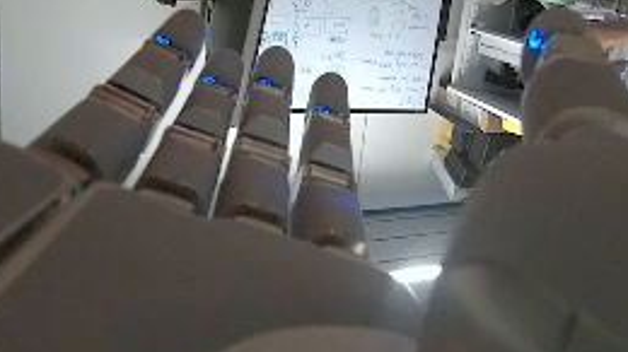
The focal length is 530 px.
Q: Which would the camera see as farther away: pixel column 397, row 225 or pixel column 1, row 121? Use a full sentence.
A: Seen from the camera, of pixel column 397, row 225 and pixel column 1, row 121 the further one is pixel column 397, row 225.
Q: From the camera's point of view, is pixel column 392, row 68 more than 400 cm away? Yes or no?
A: No.
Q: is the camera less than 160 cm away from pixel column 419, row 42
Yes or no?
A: No.
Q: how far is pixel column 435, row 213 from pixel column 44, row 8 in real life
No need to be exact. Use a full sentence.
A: Measured point to point, pixel column 44, row 8 and pixel column 435, row 213 are 222 cm apart.
